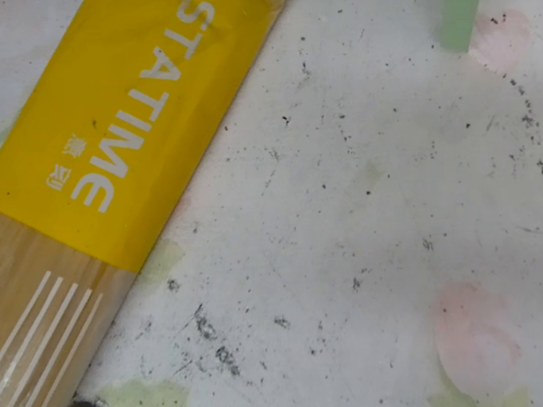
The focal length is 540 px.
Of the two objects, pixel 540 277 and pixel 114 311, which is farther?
pixel 114 311

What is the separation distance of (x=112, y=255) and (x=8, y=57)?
0.13m

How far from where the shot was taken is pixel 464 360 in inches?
8.65

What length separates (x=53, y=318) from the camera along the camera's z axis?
0.749 feet

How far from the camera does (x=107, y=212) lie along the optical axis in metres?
0.23

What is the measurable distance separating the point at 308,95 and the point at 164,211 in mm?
81

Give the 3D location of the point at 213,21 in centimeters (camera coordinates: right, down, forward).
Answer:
(-2.5, -7.8, 24.5)

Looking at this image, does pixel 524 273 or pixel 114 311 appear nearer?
pixel 524 273

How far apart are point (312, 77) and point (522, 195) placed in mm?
111

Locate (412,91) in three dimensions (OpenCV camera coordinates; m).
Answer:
(0.067, -0.050, 0.243)

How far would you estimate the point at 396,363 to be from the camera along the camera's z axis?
8.90 inches

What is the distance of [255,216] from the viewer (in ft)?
0.82

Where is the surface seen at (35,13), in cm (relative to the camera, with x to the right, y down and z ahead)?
(-12.1, -9.5, 29.7)

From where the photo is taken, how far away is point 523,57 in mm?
233

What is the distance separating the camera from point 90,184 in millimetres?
234

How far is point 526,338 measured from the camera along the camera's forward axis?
21.5 cm

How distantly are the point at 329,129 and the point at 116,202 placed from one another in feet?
0.31

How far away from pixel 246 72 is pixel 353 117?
0.182 ft

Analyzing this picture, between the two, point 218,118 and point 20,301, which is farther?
point 218,118

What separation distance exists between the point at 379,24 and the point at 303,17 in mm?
39

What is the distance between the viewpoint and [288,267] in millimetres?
243
